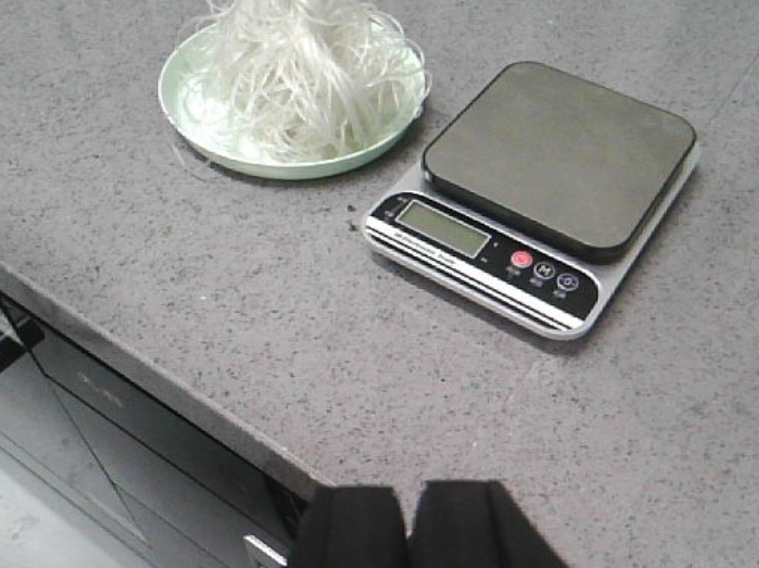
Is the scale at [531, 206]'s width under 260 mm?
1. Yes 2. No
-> 1. Yes
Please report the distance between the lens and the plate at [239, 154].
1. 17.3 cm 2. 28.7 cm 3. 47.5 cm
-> 3. 47.5 cm
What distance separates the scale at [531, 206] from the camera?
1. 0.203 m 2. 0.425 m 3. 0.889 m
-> 2. 0.425 m
